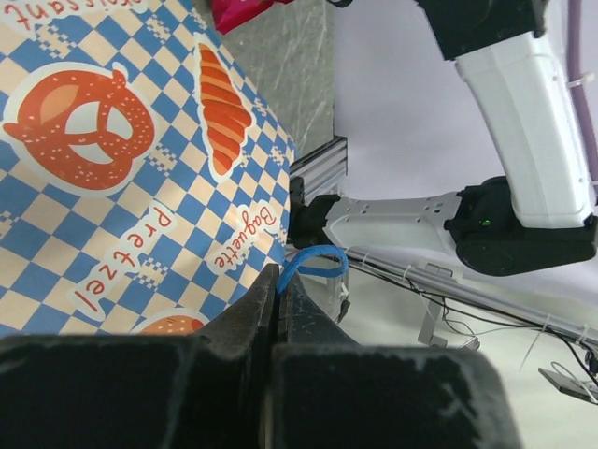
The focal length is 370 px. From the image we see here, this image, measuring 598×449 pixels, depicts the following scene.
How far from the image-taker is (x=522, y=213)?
0.330m

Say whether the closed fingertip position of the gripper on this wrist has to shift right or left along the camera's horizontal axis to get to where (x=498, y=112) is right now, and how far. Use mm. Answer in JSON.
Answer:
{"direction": "right", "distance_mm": 148}

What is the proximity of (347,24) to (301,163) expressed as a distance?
0.924ft

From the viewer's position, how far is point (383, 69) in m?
0.710

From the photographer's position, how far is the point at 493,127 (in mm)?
282

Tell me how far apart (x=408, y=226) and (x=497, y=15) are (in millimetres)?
258

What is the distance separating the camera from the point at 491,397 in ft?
0.106

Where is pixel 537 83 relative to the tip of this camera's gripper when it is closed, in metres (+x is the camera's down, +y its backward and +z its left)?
(-0.114, -0.092, -0.159)

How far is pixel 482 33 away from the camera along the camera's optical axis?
22.6 centimetres

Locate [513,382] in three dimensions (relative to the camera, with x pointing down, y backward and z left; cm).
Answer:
(39.8, -93.1, -55.4)

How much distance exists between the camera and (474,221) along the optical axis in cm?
37.8

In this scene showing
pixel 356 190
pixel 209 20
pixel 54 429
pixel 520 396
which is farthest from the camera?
pixel 520 396

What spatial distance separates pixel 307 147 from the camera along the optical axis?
708mm

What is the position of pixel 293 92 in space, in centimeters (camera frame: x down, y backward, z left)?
(-23.1, -62.5, 0.7)

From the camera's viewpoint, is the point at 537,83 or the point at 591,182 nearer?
the point at 537,83

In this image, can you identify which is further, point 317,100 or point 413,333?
point 413,333

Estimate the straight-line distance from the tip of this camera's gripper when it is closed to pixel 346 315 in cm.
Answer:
101.7

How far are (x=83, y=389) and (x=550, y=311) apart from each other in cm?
92.4

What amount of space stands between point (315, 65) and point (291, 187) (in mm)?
223

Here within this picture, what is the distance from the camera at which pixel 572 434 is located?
3.364ft

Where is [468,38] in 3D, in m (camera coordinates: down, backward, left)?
(-0.121, -0.232, -0.109)

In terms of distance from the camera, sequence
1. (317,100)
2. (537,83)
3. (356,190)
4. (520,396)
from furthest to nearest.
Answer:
(520,396) → (356,190) → (317,100) → (537,83)

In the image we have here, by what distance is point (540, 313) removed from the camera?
748 mm

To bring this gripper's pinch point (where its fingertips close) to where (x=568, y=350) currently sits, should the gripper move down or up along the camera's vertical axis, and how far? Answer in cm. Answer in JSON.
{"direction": "down", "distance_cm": 20.6}

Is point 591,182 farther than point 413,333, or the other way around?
point 413,333

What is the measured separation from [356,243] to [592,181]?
0.924ft

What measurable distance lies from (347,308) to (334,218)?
2.064 feet
